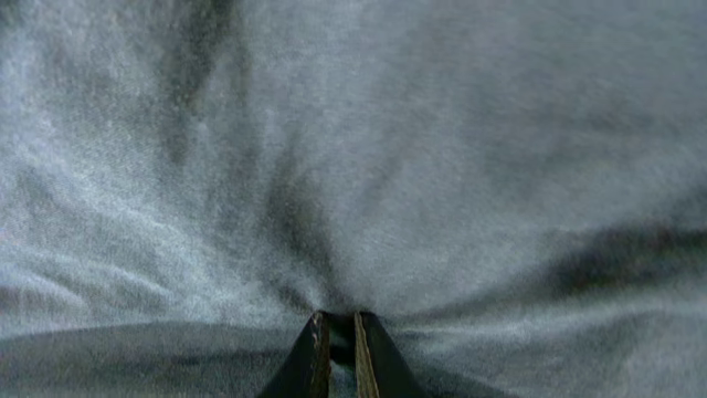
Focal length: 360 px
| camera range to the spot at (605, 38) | 7 cm |
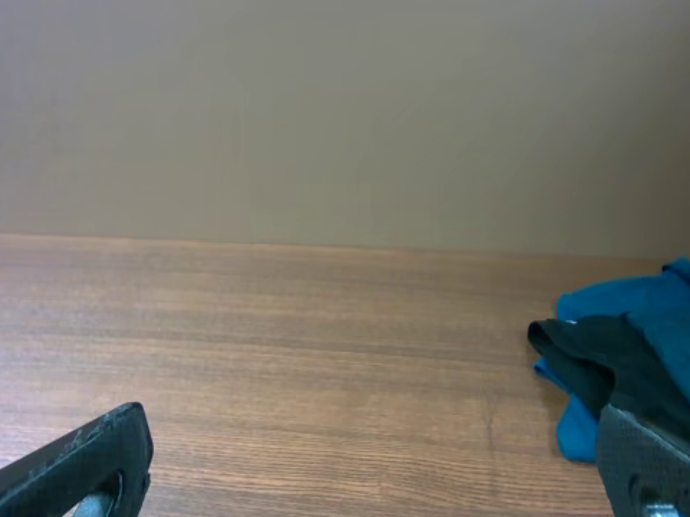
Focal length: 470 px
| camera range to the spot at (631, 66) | 50 cm |
